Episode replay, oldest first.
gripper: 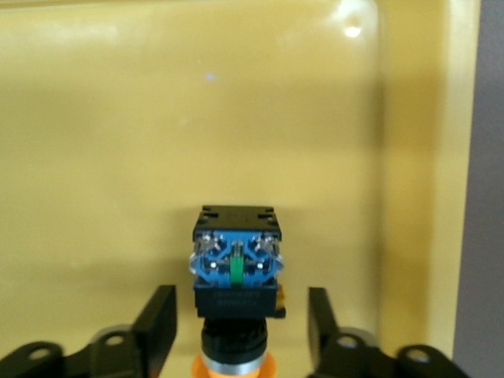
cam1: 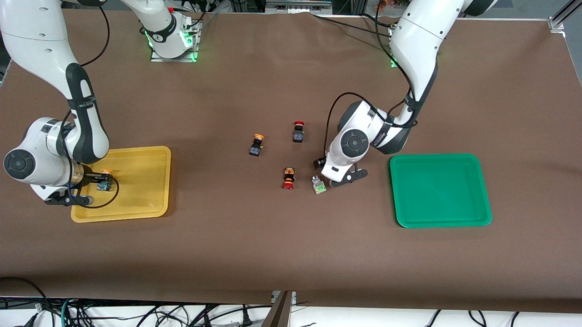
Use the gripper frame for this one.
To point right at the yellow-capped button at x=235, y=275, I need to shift 0.1 inches to the left and 0.7 inches up.
